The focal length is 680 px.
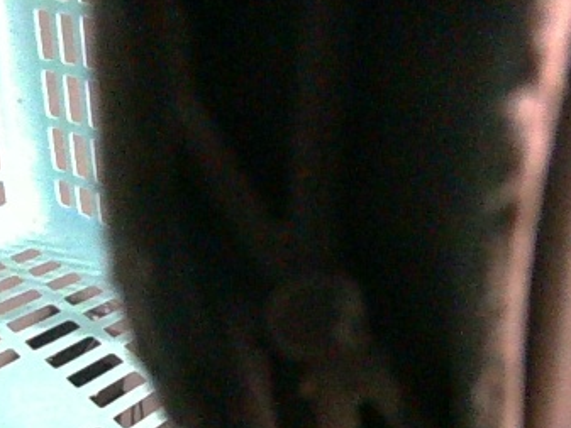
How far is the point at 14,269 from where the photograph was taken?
1.004ft

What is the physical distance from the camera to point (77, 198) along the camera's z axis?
323 millimetres

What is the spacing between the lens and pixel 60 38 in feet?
0.973

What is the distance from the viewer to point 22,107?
31.5 cm

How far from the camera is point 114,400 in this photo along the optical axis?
24.2 cm
